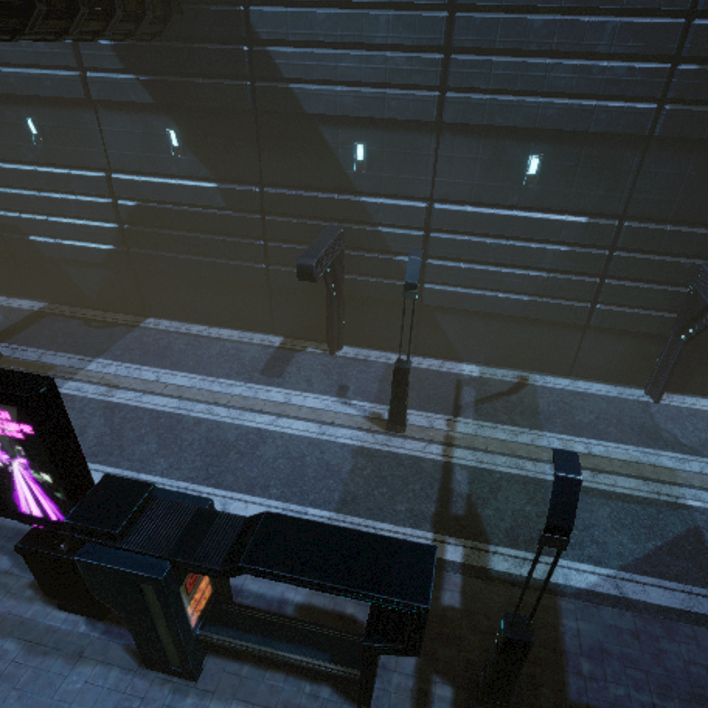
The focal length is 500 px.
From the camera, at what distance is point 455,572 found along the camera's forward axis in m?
11.5

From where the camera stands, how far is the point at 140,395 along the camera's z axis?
17.3m

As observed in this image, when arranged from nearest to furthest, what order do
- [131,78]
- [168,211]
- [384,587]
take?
1. [384,587]
2. [131,78]
3. [168,211]

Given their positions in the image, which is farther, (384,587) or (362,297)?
(362,297)

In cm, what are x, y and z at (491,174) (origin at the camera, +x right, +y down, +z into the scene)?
(434, -559, 1621)

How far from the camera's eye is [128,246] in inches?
817

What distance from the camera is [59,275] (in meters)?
22.3

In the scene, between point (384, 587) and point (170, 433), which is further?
point (170, 433)

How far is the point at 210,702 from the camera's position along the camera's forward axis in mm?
8969

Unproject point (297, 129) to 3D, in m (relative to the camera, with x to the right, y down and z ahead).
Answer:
(-1.86, -7.25, 16.93)

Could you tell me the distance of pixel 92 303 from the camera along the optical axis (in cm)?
2270

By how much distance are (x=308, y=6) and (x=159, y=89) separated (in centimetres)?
560

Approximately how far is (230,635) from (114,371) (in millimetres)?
12269

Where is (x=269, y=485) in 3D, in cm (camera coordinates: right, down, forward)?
(-240, 376, 1381)

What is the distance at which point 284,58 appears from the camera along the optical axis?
1581 cm

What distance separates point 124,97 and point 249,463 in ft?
42.9

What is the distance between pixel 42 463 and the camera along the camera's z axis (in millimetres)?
8087

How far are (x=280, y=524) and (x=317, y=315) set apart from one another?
1297 centimetres

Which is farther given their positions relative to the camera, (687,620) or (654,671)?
(687,620)

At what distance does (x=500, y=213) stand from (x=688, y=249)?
230 inches

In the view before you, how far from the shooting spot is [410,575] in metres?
7.28

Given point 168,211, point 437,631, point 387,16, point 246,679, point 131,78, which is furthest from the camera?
point 168,211

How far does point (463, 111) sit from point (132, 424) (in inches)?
553
